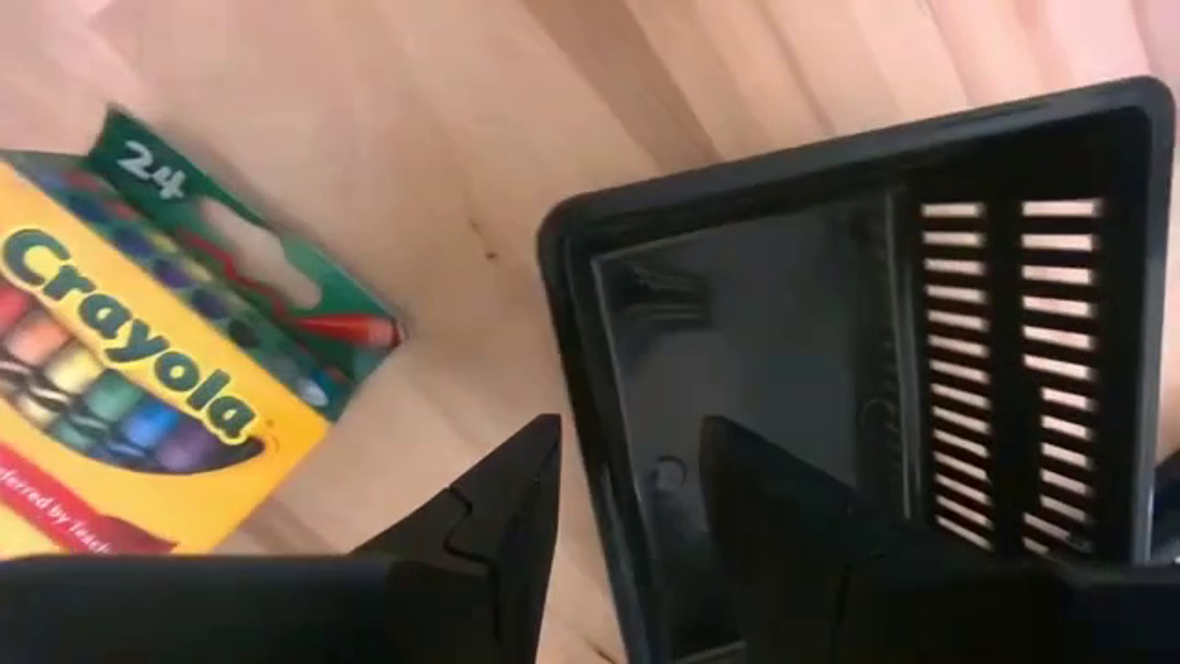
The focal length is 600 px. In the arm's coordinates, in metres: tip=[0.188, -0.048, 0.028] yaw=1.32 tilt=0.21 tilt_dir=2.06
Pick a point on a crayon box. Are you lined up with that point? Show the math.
Crayon box: pixel (181, 379)
Going straight down, the gripper lands at: (601, 372)
Gap right in the picture ≈ -0.084 m
Gap up in the picture ≈ 0.010 m
Picture right, in the arm's axes = (cos(yaw), sin(yaw)) = (cos(1.32), sin(1.32)) = (0.248, 0.969)
Picture up, in the arm's axes = (-sin(yaw), cos(yaw)) = (-0.969, 0.248)
Move = gap right * picture right + gap up * picture up = -0.084 * (0.248, 0.969) + 0.010 * (-0.969, 0.248) = (-0.031, -0.079) m
New position = tip + move = (0.188, -0.048) + (-0.031, -0.079) = (0.157, -0.127) m
Distance to move = sqrt((-0.031)^2 + (-0.079)^2) = 0.085 m
Lined up (within 0.02 m)? 0.085 >= 0.02, so no
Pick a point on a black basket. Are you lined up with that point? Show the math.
Black basket: pixel (878, 292)
Going straight down, the gripper lands at: (601, 372)
Gap right in the picture ≈ 0.076 m
Gap up in the picture ≈ 0.018 m
Picture right, in the arm's axes = (cos(yaw), sin(yaw)) = (cos(1.32), sin(1.32)) = (0.248, 0.969)
Picture up, in the arm's axes = (-sin(yaw), cos(yaw)) = (-0.969, 0.248)
Move = gap right * picture right + gap up * picture up = 0.076 * (0.248, 0.969) + 0.018 * (-0.969, 0.248) = (0.001, 0.078) m
New position = tip + move = (0.188, -0.048) + (0.001, 0.078) = (0.189, 0.030) m
Distance to move = sqrt(0.001^2 + 0.078^2) = 0.078 m
Lined up (within 0.02 m)? 0.078 >= 0.02, so no
